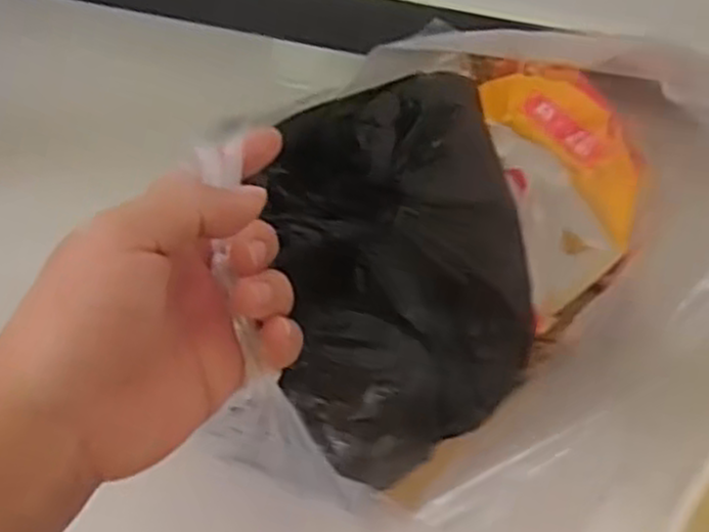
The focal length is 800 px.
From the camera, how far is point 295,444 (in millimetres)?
365

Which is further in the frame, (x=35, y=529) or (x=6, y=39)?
(x=6, y=39)

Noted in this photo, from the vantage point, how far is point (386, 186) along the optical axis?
0.455m

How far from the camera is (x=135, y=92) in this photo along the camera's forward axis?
4.029 ft

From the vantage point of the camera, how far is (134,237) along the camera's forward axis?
25.0 centimetres

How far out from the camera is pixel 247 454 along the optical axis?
1.361 ft

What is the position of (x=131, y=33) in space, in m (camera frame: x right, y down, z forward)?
(-0.338, -0.353, 1.203)

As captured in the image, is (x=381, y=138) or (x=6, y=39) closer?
(x=381, y=138)

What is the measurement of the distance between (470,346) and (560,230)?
14.3 centimetres

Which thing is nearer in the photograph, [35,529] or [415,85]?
[35,529]

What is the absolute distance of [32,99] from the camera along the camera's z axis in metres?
1.106

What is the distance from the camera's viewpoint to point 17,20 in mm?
1062

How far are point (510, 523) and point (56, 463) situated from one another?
49.5 cm

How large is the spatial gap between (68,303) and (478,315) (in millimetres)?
272

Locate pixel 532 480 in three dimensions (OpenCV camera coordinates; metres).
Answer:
(0.143, 0.172, 0.653)

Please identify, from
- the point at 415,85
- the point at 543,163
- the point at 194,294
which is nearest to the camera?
the point at 194,294

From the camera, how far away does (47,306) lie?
237mm

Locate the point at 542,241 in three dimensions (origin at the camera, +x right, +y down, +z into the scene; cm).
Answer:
(13.0, -1.7, 56.1)

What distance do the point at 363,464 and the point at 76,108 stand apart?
92.1cm

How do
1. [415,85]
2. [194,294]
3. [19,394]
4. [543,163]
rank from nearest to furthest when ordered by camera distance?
[19,394], [194,294], [415,85], [543,163]

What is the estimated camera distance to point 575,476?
25.33 inches

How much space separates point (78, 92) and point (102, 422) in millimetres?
1019

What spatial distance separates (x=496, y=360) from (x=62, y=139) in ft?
2.942
